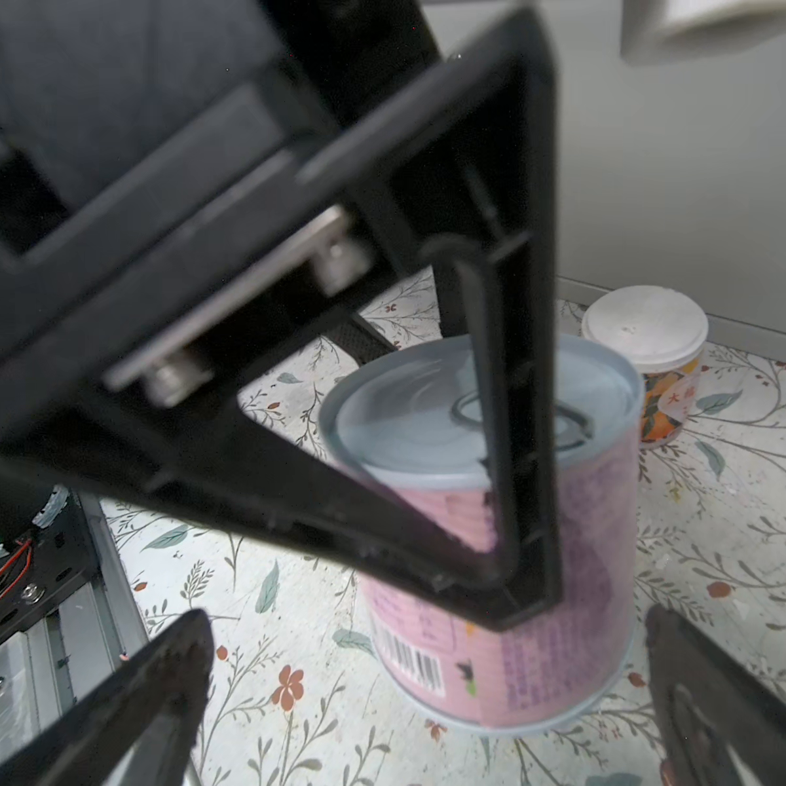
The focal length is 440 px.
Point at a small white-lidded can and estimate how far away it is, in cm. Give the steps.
Location: (649, 323)
Opposite edges: (623, 287), (689, 409)
Span in the image = √((689 - 623)² + (409 - 287)²) = 139 px
Physical span ≈ 7.9 cm
Distance = focal length × physical span / span in the image = 440 × 7.9 / 139 = 25.0 cm
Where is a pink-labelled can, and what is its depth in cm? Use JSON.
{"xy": [518, 680], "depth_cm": 9.0}
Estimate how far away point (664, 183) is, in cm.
28.9
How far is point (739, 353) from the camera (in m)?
0.318
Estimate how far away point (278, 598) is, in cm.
26.6
